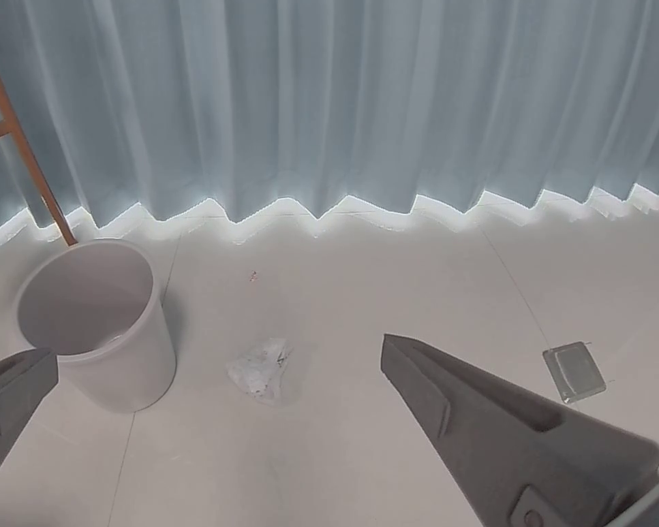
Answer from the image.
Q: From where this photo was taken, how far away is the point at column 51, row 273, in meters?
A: Roughly 0.491m from the viewpoint.
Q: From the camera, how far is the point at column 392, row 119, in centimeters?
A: I'd estimate 74.1cm.
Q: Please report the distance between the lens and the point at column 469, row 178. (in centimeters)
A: The depth is 88.5cm.
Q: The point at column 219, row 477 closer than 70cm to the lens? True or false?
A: true
